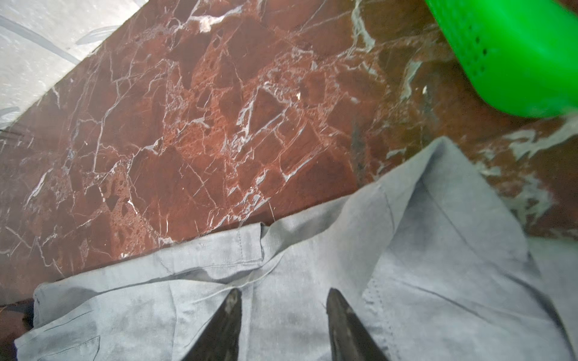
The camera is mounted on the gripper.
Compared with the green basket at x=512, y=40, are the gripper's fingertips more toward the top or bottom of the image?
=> bottom
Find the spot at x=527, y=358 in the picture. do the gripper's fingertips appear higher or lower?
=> higher
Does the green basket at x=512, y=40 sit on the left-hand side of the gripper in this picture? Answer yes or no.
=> no
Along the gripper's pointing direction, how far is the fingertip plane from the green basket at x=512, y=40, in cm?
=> 3.8 cm
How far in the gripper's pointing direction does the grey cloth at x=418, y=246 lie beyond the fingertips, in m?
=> 0.035 m
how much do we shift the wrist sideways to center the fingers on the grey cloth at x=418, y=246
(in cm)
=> 8.8 cm right
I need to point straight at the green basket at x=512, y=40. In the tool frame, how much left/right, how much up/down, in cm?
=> 9.8 cm right; 9.9 cm up
